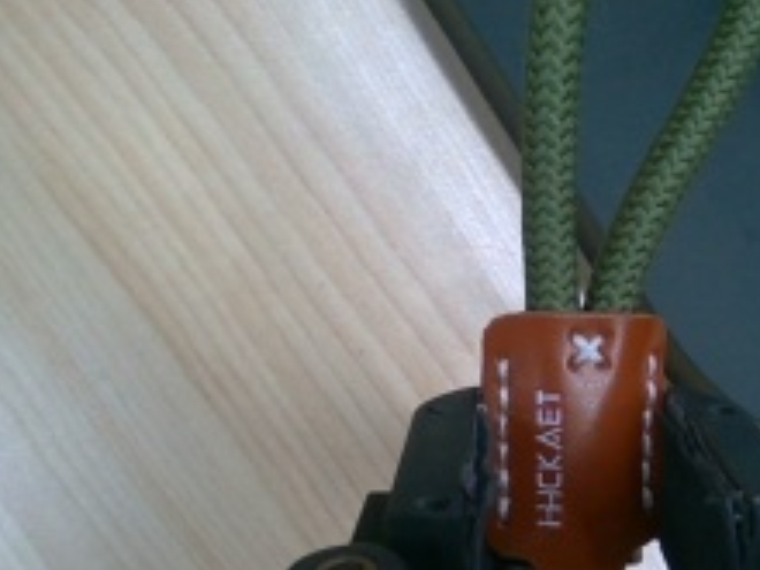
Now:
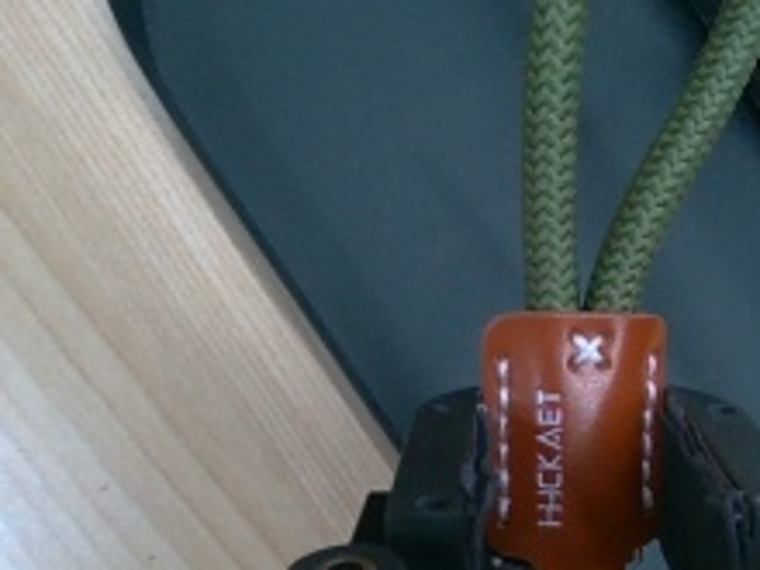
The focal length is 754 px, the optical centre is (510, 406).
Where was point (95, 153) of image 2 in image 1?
out of view
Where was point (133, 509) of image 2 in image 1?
[356, 308]
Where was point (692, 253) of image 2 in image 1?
out of view
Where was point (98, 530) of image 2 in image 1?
[325, 325]
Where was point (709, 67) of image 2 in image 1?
on the gripper
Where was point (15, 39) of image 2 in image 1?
out of view
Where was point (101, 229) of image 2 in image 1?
[335, 57]
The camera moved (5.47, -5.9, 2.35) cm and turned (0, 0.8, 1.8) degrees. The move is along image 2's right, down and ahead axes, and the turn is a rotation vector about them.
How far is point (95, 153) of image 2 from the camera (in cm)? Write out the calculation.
In image 1: out of view, so can't triangulate
Depth: about 21.5 cm
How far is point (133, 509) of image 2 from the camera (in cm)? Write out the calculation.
In image 1: (356, 308)
Lens distortion: small
Corrected for the turn = (356, 308) rotated by (0, -0.8, -1.8) degrees = (342, 313)
Parallax in x = 342 - 133 = 209 px
Pixels from centre = 342 - 510 = -168 px
Depth = (focal length * move right - pixels from centre * move ahead) / parallax = (754 * 5.47 - (-168) * 2.35) / 209 = (4124.38 - (-394.8)) / 209 = 4519.18 / 209 = 21.6 cm
